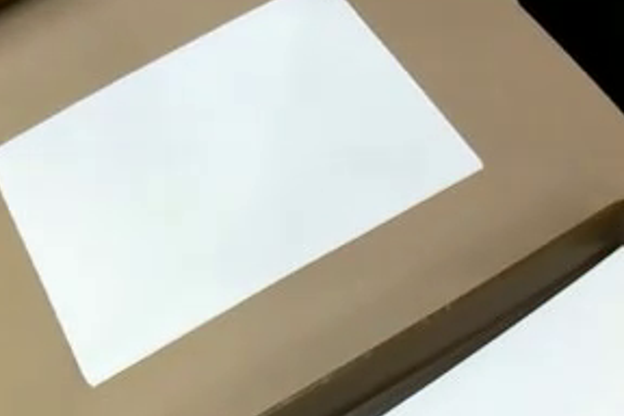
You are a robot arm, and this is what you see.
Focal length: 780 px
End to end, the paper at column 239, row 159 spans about twenty-nine centimetres.
